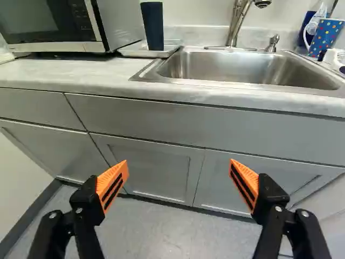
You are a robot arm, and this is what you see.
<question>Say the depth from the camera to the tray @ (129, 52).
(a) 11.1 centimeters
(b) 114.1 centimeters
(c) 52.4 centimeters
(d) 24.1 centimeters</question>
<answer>(c)</answer>
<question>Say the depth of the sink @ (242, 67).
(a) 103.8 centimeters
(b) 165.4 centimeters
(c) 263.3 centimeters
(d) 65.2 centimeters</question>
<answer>(d)</answer>
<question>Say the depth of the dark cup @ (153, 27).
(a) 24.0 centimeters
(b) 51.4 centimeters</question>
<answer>(b)</answer>
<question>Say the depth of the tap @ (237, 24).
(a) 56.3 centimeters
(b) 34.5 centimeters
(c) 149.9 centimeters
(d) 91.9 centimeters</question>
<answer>(a)</answer>
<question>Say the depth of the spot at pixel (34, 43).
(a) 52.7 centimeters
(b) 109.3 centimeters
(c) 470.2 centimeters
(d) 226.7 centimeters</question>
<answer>(a)</answer>
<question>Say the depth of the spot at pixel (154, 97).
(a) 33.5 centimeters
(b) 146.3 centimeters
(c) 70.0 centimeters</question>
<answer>(a)</answer>
